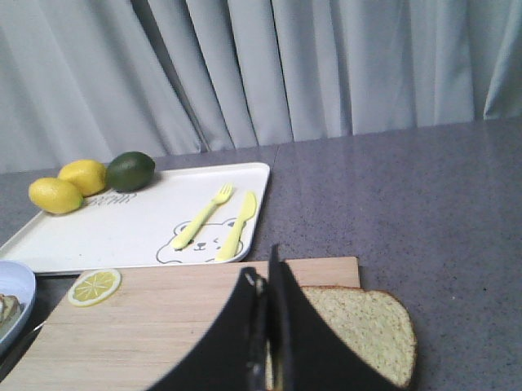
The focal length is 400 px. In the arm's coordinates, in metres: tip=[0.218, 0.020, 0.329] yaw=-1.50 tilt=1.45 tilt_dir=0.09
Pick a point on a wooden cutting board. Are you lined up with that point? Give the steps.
Wooden cutting board: pixel (118, 344)
Where the gripper would land if it went straight down: below the picture
Error right in the picture ~ -0.180 m
Error up in the picture ~ 0.182 m
Picture right, in the arm's axes = (cos(yaw), sin(yaw)) = (cos(-1.50), sin(-1.50)) = (0.071, -0.997)
Picture up, in the arm's axes = (-sin(yaw), cos(yaw)) = (0.997, 0.071)
Move = error right * picture right + error up * picture up = -0.180 * (0.071, -0.997) + 0.182 * (0.997, 0.071) = (0.169, 0.192) m
Target = tip + move = (0.218, 0.020) + (0.169, 0.192) = (0.387, 0.212) m
Distance to move = sqrt(0.169**2 + 0.192**2) = 0.256 m
Lined up (within 0.02 m)? 0.256 >= 0.02, so no
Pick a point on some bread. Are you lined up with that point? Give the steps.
Bread: pixel (369, 319)
Where the gripper would land if it went straight down: below the picture
Error right in the picture ~ 0.052 m
Error up in the picture ~ 0.159 m
Picture right, in the arm's axes = (cos(yaw), sin(yaw)) = (cos(-1.50), sin(-1.50)) = (0.071, -0.997)
Picture up, in the arm's axes = (-sin(yaw), cos(yaw)) = (0.997, 0.071)
Move = error right * picture right + error up * picture up = 0.052 * (0.071, -0.997) + 0.159 * (0.997, 0.071) = (0.162, -0.041) m
Target = tip + move = (0.218, 0.020) + (0.162, -0.041) = (0.380, -0.021) m
Distance to move = sqrt(0.162**2 + (-0.041)**2) = 0.167 m
Lined up (within 0.02 m)? 0.167 >= 0.02, so no
